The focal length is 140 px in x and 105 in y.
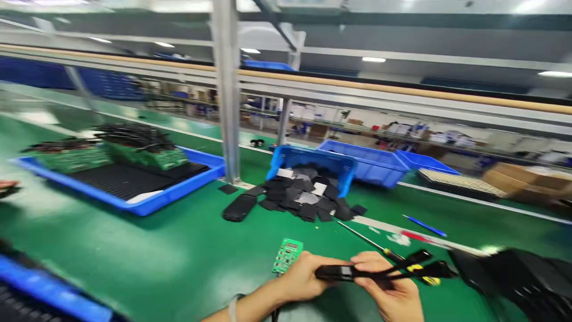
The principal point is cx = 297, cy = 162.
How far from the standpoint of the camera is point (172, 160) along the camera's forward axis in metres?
0.59

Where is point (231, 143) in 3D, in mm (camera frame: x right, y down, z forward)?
(-226, -85, 486)

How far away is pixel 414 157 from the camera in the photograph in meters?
1.35

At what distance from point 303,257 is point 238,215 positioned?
24.5 cm

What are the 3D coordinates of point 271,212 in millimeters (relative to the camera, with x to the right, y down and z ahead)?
(-86, 228, 479)

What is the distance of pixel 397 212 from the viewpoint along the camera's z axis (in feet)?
2.37

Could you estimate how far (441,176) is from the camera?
2.920 feet

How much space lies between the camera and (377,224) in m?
0.50

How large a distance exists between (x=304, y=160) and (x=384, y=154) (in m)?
0.61

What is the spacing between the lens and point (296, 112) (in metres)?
3.89

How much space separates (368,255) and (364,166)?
56.7 centimetres

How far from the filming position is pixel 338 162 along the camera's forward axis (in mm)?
634

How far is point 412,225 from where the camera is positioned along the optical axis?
69.9cm

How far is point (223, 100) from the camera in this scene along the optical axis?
40.0cm

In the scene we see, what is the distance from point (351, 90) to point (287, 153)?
452 millimetres

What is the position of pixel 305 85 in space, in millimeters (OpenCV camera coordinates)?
(19, -244, 344)
